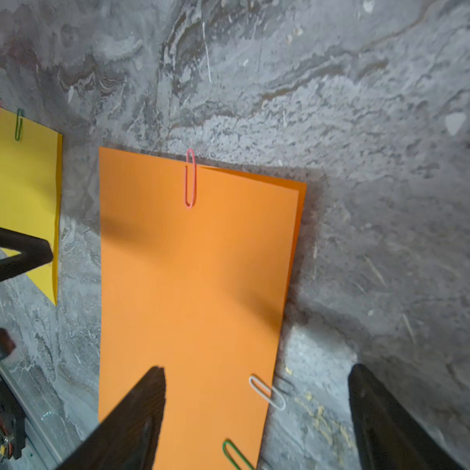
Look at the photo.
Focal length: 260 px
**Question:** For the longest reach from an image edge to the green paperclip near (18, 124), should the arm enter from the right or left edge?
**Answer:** Right.

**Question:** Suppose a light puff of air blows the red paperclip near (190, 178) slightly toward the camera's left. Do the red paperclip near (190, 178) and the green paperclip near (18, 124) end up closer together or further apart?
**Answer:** Closer together.

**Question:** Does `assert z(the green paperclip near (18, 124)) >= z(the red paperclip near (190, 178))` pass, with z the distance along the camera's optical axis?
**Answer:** Yes.

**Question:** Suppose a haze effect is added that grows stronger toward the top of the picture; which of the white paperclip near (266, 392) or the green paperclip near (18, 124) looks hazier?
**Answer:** The green paperclip.

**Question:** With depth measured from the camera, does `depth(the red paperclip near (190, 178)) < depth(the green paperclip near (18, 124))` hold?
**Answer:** Yes.

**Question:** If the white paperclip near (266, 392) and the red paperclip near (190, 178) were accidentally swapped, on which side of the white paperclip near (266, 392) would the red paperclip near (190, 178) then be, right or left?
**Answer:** Right.

